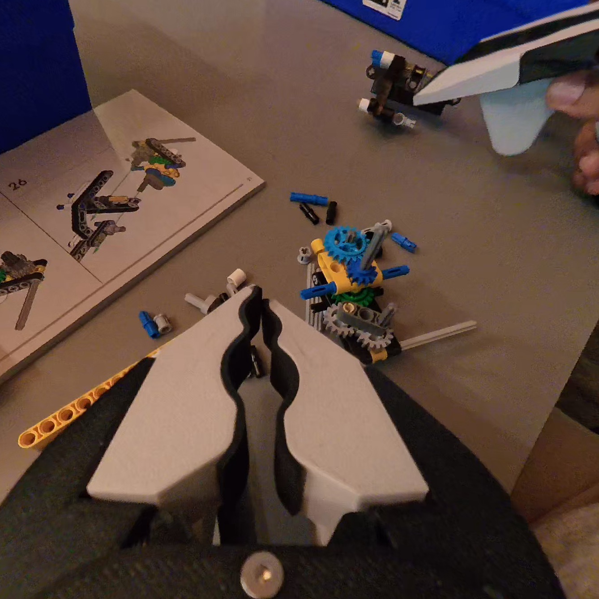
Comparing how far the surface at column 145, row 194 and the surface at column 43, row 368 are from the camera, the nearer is the surface at column 43, row 368.
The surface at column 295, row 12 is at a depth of 36.2 cm.
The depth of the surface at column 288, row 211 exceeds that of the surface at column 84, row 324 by 6.1 cm.
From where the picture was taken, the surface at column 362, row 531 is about 5.7 cm away.
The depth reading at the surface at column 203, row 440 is 7.0 cm.
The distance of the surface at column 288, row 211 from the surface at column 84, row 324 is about 13.5 cm.
